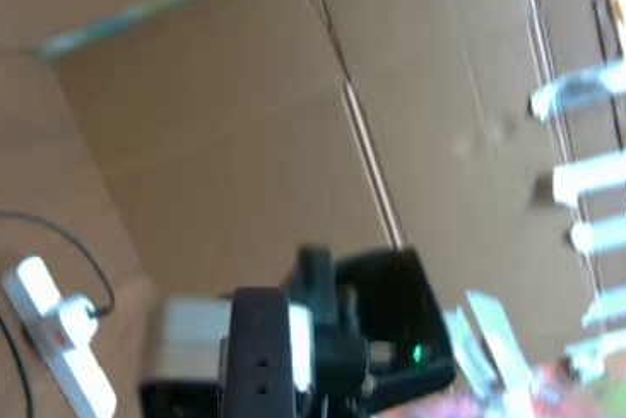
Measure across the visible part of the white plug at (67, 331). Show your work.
Real size ≈ 20.4 cm
Endpoints: (25, 261), (114, 409)
Apparent size = √((114 − 25)² + (409 − 261)²) = 173 px
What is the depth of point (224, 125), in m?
0.921
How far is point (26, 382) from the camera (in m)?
0.567
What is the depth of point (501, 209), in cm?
95.0
